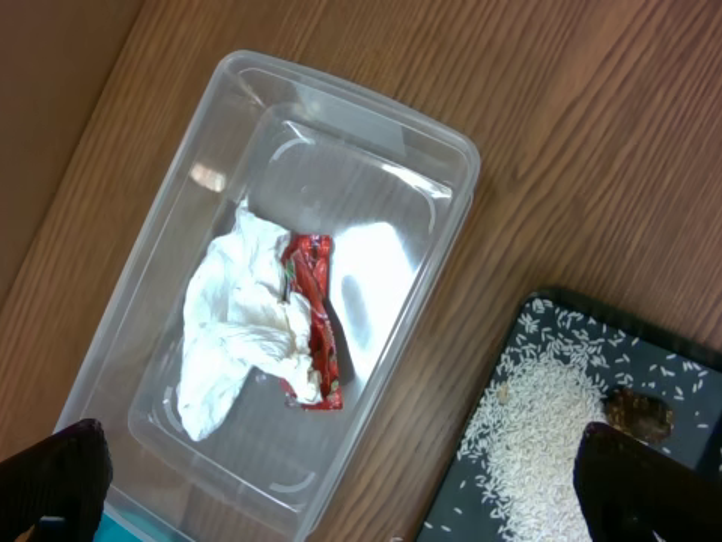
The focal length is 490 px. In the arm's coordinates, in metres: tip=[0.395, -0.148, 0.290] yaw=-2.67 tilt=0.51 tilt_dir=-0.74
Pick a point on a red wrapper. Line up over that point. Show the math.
Red wrapper: at (306, 258)
Where the gripper would land: (414, 330)
Gap right in the picture ≈ -0.085 m
Gap up in the picture ≈ 0.057 m
Picture right, in the arm's axes = (cos(yaw), sin(yaw)) = (cos(-2.67), sin(-2.67)) = (-0.891, -0.454)
Picture up, in the arm's axes = (-sin(yaw), cos(yaw)) = (0.454, -0.891)
Move = gap right × picture right + gap up × picture up = -0.085 × (-0.891, -0.454) + 0.057 × (0.454, -0.891) = (0.102, -0.012) m
Goal = tip + move = (0.395, -0.148) + (0.102, -0.012) = (0.497, -0.160) m
Length of the move = √(0.102² + (-0.012)²) = 0.103 m
Lined up to begin with (within 0.02 m)? 0.103 ≥ 0.02, so no
